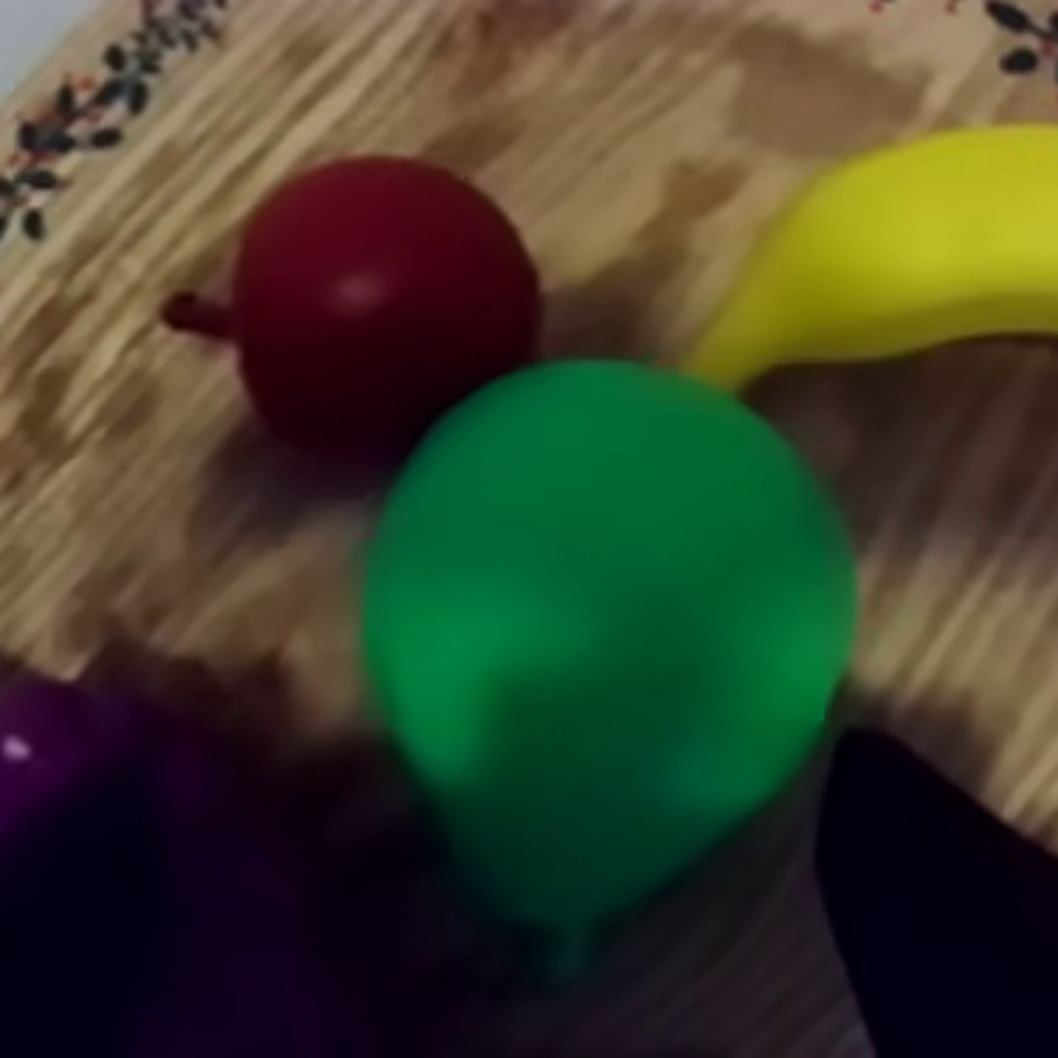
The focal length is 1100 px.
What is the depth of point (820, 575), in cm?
12.8
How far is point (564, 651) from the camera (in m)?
0.123
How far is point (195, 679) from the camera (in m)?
0.183
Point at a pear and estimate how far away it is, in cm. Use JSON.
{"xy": [606, 634], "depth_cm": 12.1}
